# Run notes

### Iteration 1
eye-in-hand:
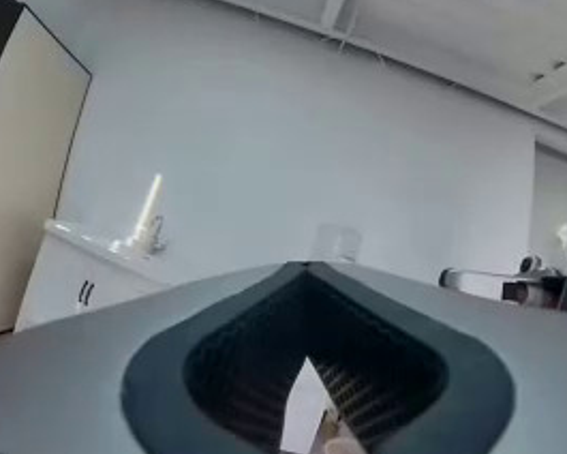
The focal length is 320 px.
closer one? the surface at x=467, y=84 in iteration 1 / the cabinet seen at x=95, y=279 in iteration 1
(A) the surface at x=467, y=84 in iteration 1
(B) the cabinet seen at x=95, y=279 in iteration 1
B

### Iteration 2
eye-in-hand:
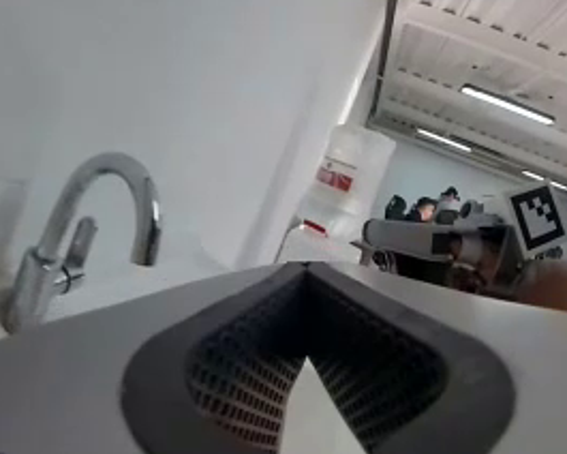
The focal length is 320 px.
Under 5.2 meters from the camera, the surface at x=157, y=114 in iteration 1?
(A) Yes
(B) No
A
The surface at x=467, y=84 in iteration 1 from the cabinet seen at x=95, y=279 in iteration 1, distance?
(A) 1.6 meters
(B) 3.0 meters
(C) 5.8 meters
B
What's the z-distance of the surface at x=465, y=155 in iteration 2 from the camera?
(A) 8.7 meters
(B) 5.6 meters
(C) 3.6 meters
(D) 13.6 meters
B
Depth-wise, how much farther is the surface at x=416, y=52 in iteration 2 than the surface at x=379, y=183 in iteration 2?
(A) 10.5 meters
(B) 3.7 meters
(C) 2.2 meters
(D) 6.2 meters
C
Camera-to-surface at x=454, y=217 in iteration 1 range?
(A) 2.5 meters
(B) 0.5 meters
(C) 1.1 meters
A
